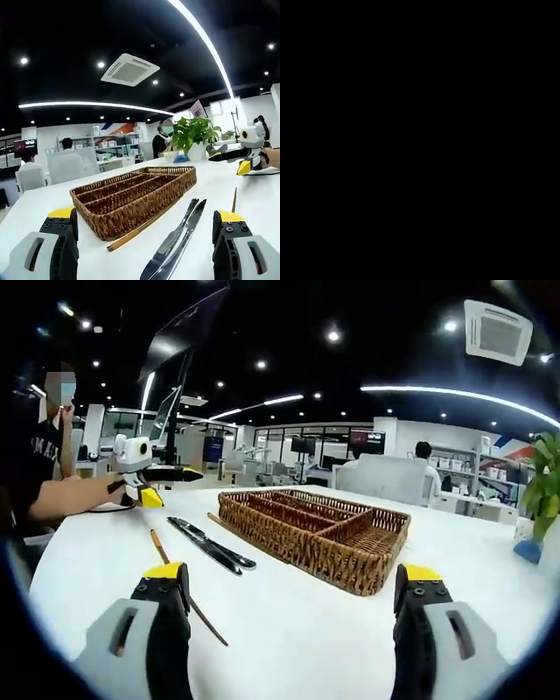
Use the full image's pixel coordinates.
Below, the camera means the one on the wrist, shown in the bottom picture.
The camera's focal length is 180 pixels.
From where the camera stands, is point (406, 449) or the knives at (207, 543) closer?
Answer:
The knives at (207, 543) is closer.
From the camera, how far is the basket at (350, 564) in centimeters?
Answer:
That's 17.7 cm.
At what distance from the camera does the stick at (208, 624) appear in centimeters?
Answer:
It's 11.1 cm away.
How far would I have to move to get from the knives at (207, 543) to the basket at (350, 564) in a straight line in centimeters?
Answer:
It's about 21.0 cm.
